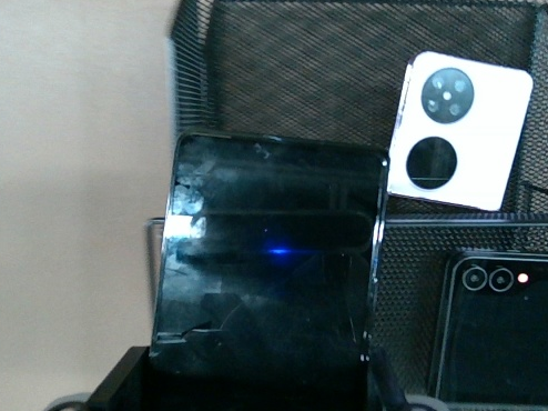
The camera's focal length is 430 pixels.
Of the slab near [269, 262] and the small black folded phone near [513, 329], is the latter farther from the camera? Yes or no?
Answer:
Yes
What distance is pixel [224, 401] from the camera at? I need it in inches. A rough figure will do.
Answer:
5 inches
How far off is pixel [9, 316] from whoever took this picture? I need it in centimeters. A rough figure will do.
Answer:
36 centimeters
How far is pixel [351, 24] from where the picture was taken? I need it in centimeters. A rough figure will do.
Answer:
32 centimeters
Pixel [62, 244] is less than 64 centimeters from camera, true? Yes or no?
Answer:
Yes
